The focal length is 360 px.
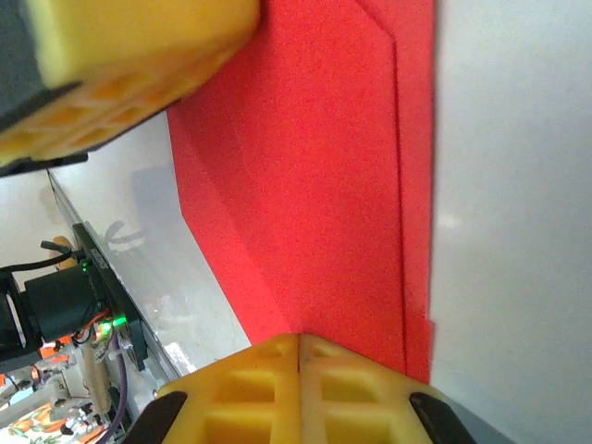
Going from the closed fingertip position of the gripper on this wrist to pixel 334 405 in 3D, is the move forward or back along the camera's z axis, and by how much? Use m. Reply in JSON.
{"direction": "back", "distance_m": 0.034}

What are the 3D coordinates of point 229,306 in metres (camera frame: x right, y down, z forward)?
(-0.024, 0.031, 0.133)

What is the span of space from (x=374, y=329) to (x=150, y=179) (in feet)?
0.42

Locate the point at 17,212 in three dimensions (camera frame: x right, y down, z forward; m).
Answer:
(-0.437, -0.015, 0.567)

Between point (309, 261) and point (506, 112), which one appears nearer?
point (506, 112)

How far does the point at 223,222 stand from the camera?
0.11 metres

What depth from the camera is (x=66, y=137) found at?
7.8 cm

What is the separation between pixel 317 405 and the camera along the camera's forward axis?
0.197ft

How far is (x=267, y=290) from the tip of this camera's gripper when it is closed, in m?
0.02

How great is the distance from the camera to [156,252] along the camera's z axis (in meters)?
0.19

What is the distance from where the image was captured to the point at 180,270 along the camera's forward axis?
16.8 centimetres

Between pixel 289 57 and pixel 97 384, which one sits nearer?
pixel 289 57

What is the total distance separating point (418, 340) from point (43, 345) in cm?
37.7

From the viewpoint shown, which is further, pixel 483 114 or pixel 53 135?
pixel 53 135

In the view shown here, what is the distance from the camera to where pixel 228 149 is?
98mm

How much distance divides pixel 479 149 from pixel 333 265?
0.04 meters

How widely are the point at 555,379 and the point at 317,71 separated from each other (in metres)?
0.06

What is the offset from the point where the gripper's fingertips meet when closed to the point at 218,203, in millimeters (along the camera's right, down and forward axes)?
(-25, -40, 19)

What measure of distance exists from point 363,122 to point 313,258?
0.112 feet

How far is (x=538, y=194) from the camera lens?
4.3 cm

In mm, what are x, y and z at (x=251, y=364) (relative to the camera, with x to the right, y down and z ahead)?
(-9, 29, 74)

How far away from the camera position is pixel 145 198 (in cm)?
17.8

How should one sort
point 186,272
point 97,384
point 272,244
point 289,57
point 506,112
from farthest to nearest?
point 97,384 → point 186,272 → point 272,244 → point 289,57 → point 506,112

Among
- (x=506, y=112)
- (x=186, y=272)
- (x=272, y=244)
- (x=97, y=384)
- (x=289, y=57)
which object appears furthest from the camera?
(x=97, y=384)

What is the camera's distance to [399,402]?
2.40 inches

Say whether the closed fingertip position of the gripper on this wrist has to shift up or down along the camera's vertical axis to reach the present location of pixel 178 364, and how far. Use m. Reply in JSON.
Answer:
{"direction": "down", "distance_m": 0.057}
